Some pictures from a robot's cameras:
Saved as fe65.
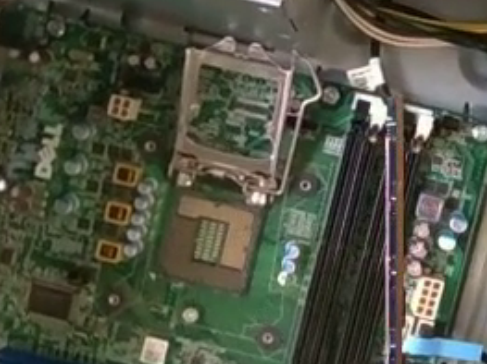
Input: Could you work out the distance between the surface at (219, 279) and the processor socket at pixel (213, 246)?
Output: 1.6 cm.
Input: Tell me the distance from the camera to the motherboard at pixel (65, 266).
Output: 36.0 cm.
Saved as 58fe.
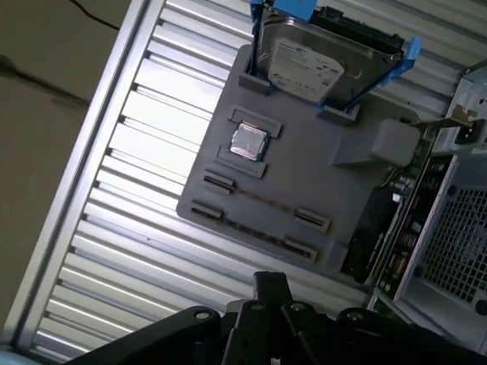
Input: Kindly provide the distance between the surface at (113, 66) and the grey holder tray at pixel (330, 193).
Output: 28.1 cm.
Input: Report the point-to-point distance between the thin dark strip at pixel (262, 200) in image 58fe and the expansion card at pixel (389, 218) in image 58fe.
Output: 13.1 cm.
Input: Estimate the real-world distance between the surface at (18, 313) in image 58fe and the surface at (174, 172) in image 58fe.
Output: 23.8 cm.
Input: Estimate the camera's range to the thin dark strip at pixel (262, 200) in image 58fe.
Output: 36.9 cm.
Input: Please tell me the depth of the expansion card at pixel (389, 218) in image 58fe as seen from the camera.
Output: 29.8 cm.
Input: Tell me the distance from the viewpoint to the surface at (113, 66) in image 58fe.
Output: 37.1 cm.
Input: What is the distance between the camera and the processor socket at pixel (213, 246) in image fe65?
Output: 34.9 cm.
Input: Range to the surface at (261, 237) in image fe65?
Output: 34.6 cm.
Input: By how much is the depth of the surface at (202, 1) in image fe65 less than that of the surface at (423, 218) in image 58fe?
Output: 10.5 cm.
